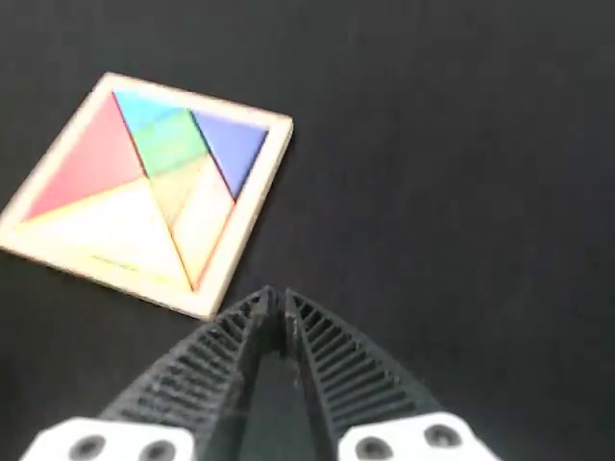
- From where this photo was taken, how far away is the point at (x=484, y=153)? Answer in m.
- approx. 0.234 meters
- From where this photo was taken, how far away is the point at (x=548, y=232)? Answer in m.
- approx. 0.215 meters
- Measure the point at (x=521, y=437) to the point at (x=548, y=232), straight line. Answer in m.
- approx. 0.095 meters
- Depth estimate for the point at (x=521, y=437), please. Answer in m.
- approx. 0.180 meters
